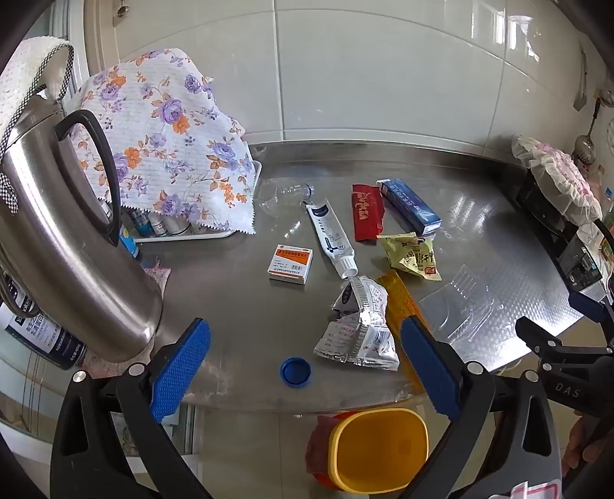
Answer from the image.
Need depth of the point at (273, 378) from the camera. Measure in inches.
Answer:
8.8 in.
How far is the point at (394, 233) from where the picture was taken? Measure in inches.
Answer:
14.3 in.
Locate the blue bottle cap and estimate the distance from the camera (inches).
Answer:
(294, 371), 8.7 in
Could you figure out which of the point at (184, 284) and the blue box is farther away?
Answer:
The blue box.
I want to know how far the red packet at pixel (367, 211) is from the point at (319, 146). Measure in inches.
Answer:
9.5 in.
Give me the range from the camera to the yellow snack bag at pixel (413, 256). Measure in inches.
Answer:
11.4 in.
